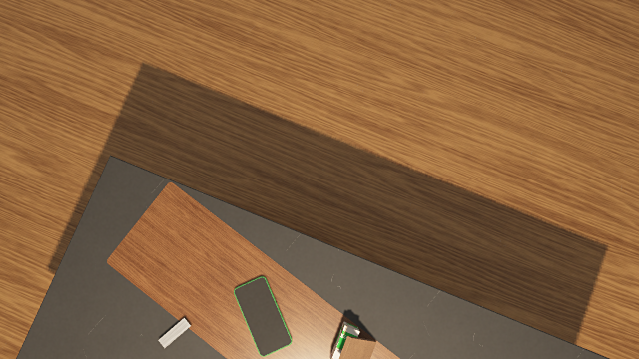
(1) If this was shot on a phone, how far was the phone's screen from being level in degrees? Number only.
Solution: 7
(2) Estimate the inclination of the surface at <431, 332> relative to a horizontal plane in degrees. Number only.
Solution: 0
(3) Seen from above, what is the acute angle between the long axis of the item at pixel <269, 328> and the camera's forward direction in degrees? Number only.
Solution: 23
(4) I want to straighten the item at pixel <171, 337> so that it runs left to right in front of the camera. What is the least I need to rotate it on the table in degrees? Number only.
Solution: 41
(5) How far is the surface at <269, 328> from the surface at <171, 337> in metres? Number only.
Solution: 0.193
